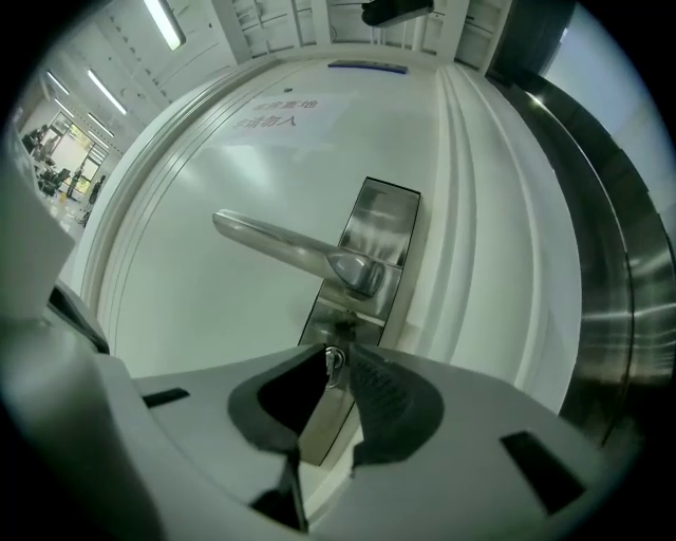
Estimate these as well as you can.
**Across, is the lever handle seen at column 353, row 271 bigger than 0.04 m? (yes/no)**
no

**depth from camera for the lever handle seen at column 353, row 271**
0.094 m

